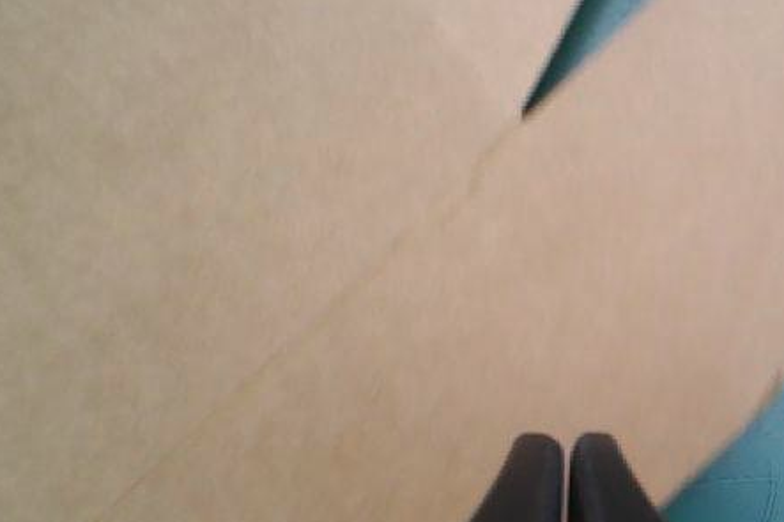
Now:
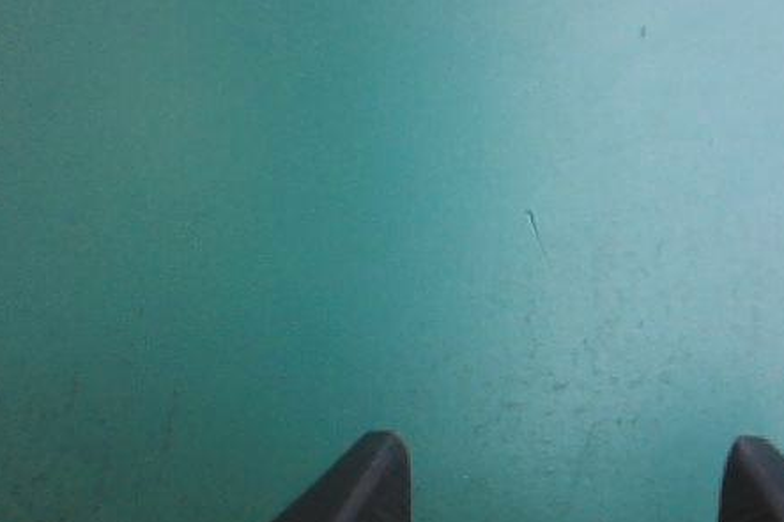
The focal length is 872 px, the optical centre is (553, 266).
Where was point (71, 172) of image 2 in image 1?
out of view
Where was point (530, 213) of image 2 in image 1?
out of view
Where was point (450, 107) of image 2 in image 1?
out of view
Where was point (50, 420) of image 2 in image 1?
out of view
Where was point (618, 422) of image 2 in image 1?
out of view
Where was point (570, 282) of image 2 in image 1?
out of view
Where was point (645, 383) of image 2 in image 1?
out of view
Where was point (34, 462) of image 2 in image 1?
out of view
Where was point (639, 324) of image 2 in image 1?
out of view
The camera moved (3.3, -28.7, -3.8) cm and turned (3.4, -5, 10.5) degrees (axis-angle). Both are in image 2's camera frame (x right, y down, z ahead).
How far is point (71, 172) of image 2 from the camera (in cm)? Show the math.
In image 1: out of view, so can't triangulate
Estimated depth ≈ 39.1 cm
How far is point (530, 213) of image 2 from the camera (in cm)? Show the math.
In image 1: out of view, so can't triangulate
Estimated depth ≈ 35.1 cm
